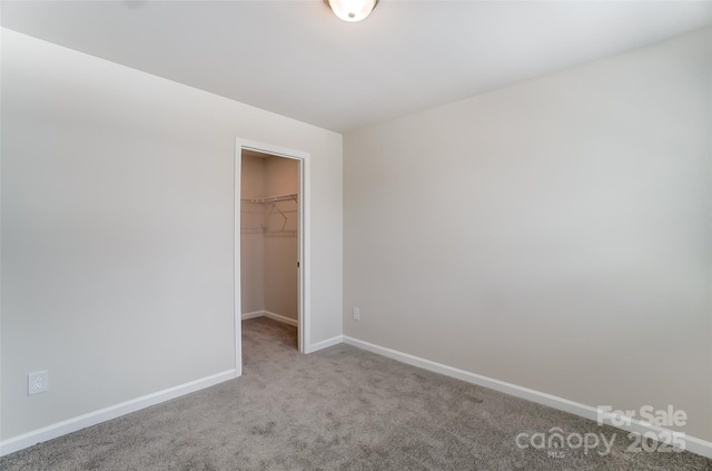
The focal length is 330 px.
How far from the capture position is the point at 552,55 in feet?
6.91

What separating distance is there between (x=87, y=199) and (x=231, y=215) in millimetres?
987

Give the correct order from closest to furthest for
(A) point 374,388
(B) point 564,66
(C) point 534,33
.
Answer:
1. (C) point 534,33
2. (B) point 564,66
3. (A) point 374,388

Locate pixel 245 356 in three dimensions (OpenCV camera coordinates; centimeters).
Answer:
(-113, 124, 334)

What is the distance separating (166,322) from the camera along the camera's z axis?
8.18ft

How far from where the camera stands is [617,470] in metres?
1.75

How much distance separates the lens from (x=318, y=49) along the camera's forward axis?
2.04 meters

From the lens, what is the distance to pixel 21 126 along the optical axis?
1.93 metres

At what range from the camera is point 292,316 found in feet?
15.3

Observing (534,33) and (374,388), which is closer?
(534,33)

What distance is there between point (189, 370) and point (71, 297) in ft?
3.25

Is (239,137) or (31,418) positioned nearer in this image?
(31,418)

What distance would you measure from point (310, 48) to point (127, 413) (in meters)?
2.75

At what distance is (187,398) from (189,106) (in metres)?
2.28

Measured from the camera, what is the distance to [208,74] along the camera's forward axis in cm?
237

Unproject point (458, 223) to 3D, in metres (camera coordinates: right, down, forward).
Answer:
(0.90, -0.11, 2.87)

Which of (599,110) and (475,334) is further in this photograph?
(475,334)

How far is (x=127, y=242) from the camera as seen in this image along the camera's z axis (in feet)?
7.57

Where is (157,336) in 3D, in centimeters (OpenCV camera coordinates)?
(-148, 76, 245)

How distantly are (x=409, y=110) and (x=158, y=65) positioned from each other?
2.05 metres

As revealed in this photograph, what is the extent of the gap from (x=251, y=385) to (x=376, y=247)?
1.75 meters

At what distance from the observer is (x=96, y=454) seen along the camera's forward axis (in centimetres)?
187

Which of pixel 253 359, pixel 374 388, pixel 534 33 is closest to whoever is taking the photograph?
pixel 534 33
